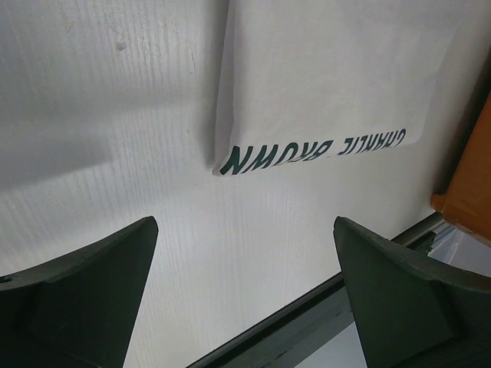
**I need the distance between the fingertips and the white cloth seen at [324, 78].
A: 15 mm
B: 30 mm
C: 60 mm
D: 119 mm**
D: 119 mm

